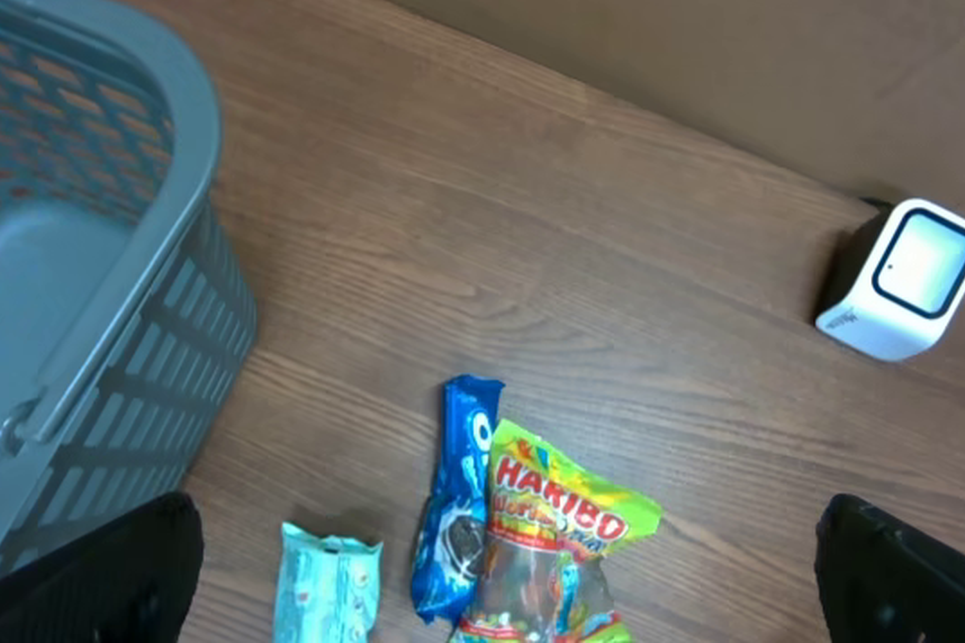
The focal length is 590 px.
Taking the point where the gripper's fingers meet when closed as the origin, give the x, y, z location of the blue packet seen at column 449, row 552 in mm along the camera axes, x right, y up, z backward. [-39, -139, -343]
